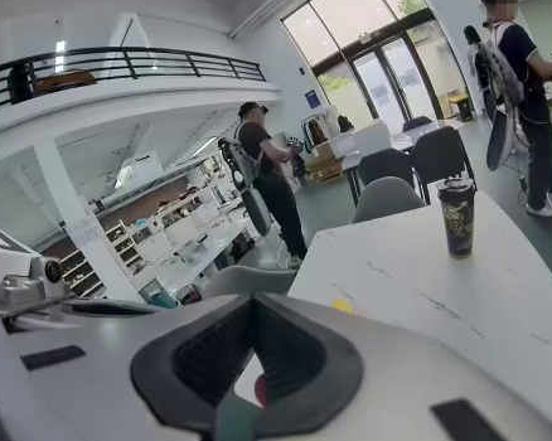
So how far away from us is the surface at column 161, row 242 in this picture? 1.92 m
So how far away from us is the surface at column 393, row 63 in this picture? 3.33 m
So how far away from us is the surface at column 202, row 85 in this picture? 2.51 m
